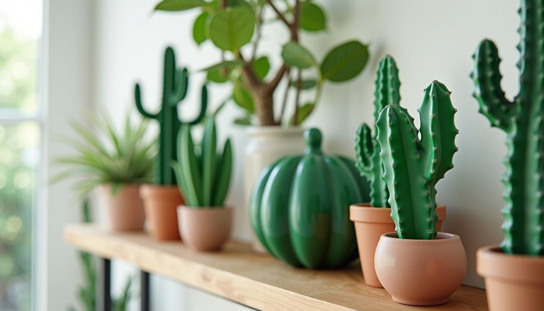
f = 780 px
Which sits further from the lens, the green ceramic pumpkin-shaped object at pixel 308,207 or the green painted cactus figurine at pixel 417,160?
The green ceramic pumpkin-shaped object, I'd say.
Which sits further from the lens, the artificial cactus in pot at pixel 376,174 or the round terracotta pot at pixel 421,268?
The artificial cactus in pot, I'd say.
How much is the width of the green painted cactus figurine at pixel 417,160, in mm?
Something like 73mm.
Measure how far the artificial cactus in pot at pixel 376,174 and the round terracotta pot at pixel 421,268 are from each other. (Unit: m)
About 0.153m apart.
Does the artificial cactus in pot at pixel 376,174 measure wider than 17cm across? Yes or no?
No.
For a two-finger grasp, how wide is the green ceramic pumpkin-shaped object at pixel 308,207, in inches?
About 5.6in across.
